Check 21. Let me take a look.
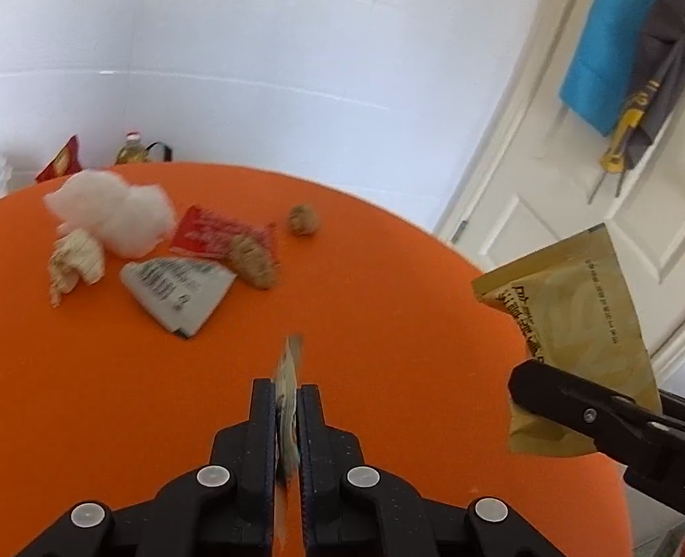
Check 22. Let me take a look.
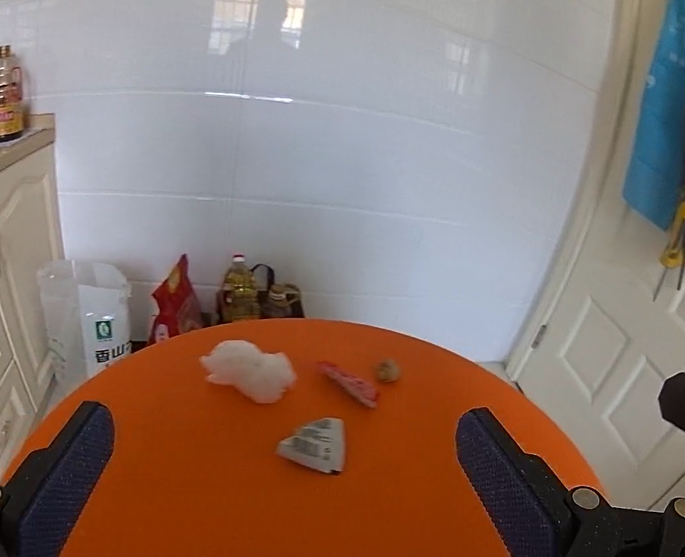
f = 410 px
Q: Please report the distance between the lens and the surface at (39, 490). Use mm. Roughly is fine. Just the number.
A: 61
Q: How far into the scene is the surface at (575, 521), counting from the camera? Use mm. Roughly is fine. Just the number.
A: 67
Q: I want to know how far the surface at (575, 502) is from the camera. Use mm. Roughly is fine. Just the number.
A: 72
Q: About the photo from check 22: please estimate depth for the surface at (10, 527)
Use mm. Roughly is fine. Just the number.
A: 48
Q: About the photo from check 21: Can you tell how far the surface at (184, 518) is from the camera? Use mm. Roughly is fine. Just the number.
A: 54
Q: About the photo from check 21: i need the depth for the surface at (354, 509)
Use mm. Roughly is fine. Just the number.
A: 67
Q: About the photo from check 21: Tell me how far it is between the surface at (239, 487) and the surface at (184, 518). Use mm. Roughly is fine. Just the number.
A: 15
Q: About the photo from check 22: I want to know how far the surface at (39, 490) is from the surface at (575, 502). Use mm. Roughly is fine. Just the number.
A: 117
